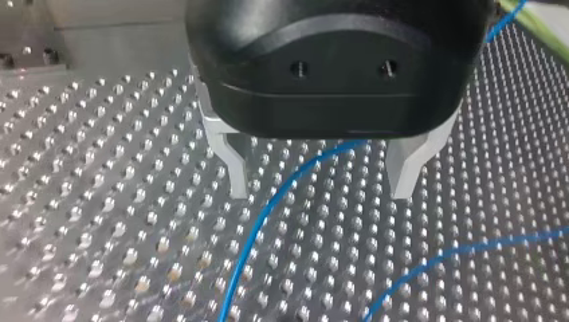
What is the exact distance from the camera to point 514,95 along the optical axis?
51.5 centimetres

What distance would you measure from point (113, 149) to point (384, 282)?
0.21 meters

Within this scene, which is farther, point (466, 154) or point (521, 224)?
point (466, 154)

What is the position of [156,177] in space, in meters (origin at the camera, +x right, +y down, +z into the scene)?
(-0.093, 0.003, 0.287)

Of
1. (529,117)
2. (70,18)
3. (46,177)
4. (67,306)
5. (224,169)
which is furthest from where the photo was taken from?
(529,117)

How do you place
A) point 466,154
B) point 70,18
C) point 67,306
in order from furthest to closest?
point 466,154 > point 70,18 > point 67,306

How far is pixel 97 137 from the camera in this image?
29.2 centimetres

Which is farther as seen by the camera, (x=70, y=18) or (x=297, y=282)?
(x=70, y=18)

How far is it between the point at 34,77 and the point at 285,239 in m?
0.22

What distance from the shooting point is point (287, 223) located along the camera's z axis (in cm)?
29.8

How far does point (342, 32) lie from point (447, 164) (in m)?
0.35

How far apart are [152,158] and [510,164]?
1.161 ft

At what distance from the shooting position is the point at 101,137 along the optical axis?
293 mm

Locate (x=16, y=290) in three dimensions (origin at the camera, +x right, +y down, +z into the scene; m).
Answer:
(-0.147, 0.063, 0.220)

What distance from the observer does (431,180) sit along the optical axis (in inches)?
14.67

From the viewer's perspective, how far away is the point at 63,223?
0.25 m

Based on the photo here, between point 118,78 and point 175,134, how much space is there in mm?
71

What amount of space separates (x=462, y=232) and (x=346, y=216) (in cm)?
10.5

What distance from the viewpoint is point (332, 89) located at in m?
0.08

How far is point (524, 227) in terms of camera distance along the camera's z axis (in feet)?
1.22

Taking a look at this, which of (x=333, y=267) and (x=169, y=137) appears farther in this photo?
(x=169, y=137)

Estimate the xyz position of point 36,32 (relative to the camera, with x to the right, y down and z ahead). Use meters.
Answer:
(-0.203, -0.114, 0.329)

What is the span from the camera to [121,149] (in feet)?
0.96
